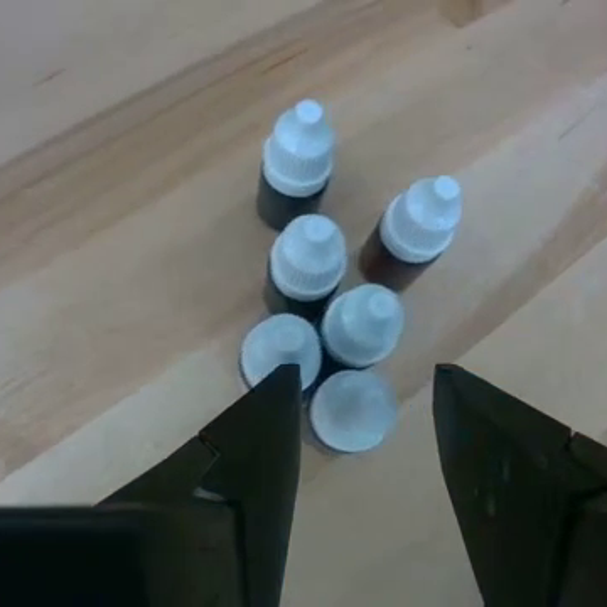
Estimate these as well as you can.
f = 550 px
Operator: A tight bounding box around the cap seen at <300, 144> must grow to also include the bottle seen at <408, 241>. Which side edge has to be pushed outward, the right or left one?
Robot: Right.
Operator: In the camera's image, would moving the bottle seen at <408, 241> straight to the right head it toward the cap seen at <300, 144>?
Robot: No.
